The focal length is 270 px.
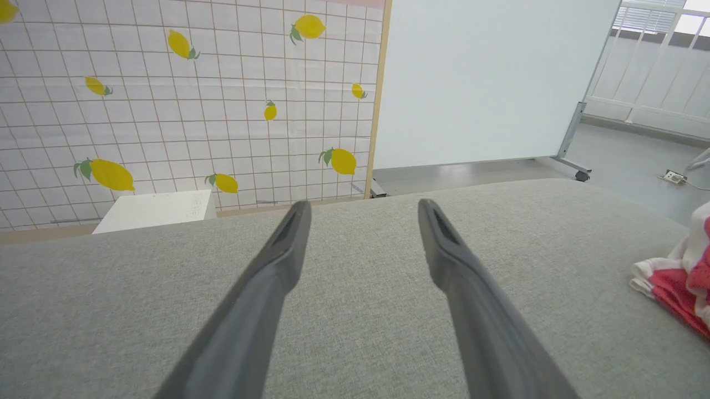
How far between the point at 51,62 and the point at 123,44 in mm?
133

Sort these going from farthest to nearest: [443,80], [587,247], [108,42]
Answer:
[443,80], [108,42], [587,247]

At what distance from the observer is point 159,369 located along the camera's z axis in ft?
0.474

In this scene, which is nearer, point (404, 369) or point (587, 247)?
point (404, 369)

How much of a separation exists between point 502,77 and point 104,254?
120.1 centimetres

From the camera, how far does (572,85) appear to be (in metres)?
1.140

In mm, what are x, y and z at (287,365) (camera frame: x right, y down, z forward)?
(-36, 98, 152)

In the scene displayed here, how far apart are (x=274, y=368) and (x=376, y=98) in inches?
26.04

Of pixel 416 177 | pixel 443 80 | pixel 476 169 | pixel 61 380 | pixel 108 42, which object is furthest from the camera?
pixel 476 169

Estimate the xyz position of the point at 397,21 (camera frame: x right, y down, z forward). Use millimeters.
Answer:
(136, -500, 801)

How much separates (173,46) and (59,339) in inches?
22.18

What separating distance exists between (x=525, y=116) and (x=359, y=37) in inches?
34.48

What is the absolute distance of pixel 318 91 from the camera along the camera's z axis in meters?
0.657

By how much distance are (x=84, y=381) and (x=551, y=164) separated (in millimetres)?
1683

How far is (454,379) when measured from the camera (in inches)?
5.94

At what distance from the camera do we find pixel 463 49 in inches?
35.79

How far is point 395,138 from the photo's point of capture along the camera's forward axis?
0.990 m

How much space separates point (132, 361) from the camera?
147 millimetres

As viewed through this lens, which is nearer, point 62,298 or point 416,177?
point 62,298

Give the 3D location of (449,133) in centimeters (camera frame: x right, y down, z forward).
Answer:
(37.6, -22.1, 105.4)

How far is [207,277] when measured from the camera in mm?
204

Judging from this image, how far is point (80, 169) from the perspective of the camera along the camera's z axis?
22.86 inches
